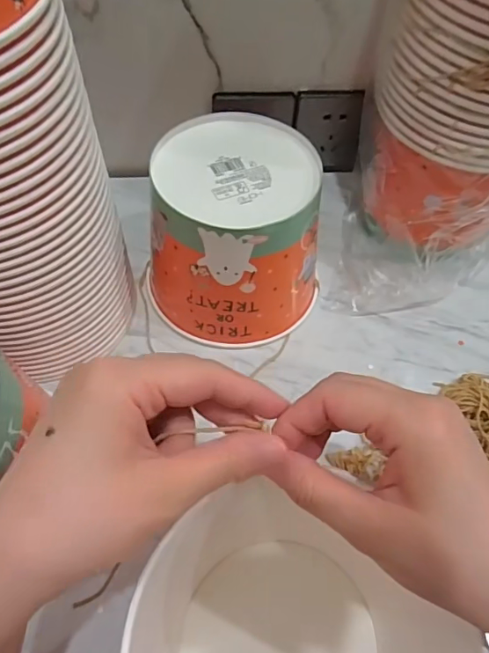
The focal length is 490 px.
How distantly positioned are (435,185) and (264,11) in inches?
8.52

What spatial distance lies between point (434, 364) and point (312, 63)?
31.1cm

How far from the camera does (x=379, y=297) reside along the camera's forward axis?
0.465 meters

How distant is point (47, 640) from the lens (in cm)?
32.0

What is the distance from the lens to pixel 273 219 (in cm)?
35.5

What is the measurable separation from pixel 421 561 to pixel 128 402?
13.0 cm

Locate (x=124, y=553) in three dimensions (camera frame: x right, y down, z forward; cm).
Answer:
(-4.5, 8.5, 18.2)

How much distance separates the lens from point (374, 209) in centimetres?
49.5

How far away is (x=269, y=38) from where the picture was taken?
462 mm

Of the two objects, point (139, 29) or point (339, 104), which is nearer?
point (139, 29)

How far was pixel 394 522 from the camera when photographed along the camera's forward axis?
192 millimetres

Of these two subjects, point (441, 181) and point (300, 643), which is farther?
point (441, 181)

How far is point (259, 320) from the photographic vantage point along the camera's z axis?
16.75 inches

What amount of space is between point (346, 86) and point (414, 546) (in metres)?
0.454

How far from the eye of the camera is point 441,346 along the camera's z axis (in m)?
0.455

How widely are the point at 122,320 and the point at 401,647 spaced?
0.330 metres

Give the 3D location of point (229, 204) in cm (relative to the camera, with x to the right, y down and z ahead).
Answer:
(-1.1, -9.0, 36.7)

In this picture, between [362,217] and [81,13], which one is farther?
[362,217]

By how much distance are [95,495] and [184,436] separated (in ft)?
0.200

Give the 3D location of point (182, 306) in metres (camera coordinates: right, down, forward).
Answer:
(-0.053, -0.017, 0.425)

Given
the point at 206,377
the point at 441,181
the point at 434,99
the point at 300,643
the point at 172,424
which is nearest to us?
the point at 206,377

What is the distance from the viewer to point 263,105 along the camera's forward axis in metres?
0.510

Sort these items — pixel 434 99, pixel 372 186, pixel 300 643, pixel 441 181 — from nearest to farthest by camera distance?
pixel 300 643 < pixel 434 99 < pixel 441 181 < pixel 372 186
